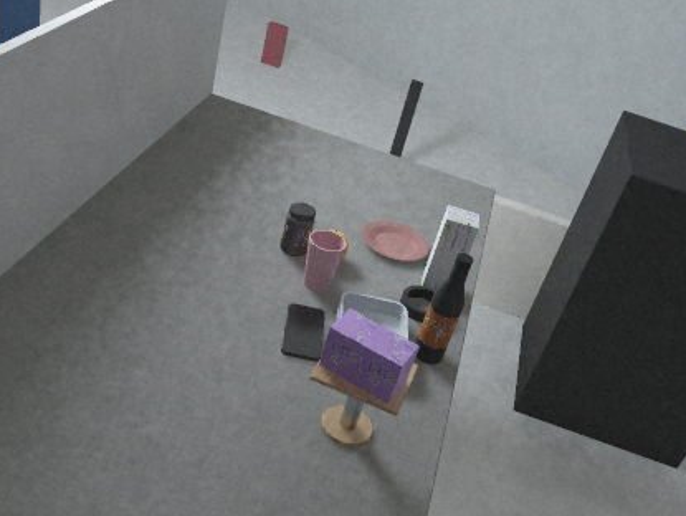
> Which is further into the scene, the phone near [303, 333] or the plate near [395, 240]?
plate
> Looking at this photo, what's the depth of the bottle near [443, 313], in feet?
4.9
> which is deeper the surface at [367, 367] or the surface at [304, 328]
surface at [304, 328]
